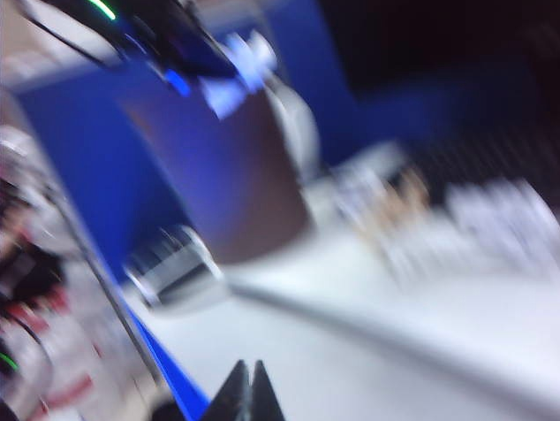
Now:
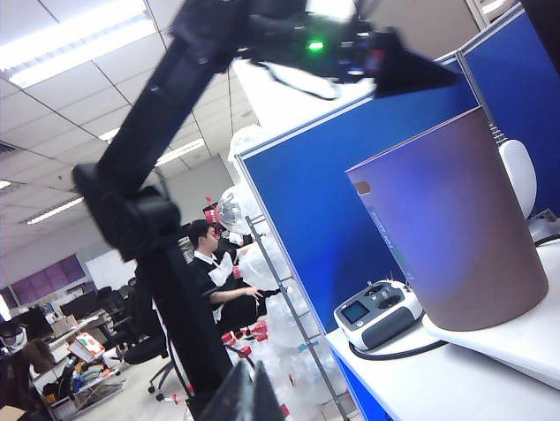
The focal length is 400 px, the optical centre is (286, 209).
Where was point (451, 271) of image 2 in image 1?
[228, 212]
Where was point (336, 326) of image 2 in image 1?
[132, 283]
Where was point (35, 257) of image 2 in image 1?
out of view
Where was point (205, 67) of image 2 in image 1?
moved
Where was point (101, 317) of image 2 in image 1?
out of view
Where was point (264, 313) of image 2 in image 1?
[62, 280]
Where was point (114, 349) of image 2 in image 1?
out of view
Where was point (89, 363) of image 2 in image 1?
out of view
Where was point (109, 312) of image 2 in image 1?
out of view
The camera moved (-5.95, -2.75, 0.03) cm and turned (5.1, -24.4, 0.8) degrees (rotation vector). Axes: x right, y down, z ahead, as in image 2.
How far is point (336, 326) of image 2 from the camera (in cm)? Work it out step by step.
Match in image 1: (132, 283)
Lens distortion: small
Without the rotation = (132, 283) rotated by (-5.1, 24.4, -0.8) degrees = (309, 316)
Shift in x = 309 - 336 = -27 px
Pixels from centre = 309 - 286 = 23 px
Depth = (focal length × move right - pixels from centre × move ahead) / shift = (400 × (-5.95) - 23 × 0.03) / (-27) = (-2380 - 0.69) / (-27) = -2380.69 / (-27) = 88.2 cm
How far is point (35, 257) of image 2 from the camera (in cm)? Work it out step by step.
Match in image 1: out of view, so can't triangulate
Depth ≈ 503.1 cm
